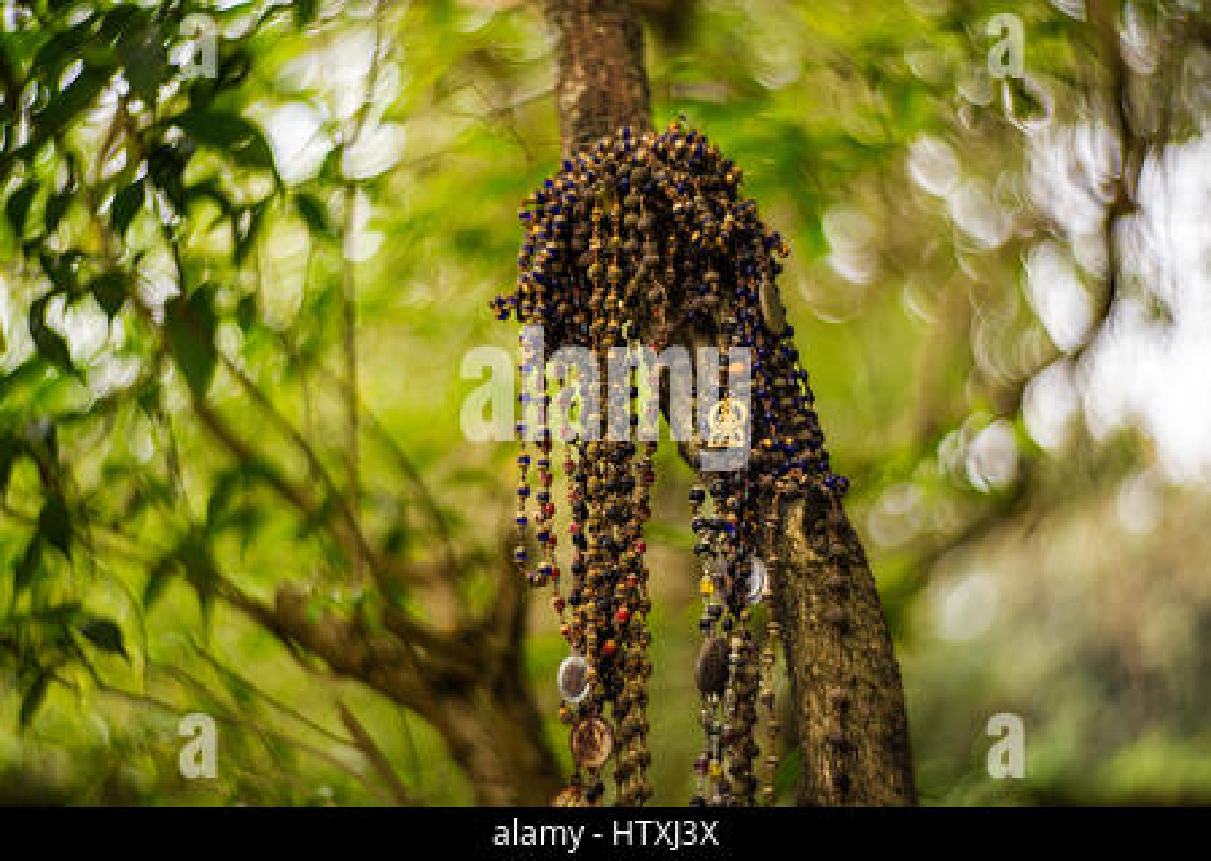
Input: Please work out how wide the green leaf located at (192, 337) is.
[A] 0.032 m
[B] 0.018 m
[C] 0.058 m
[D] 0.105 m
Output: A
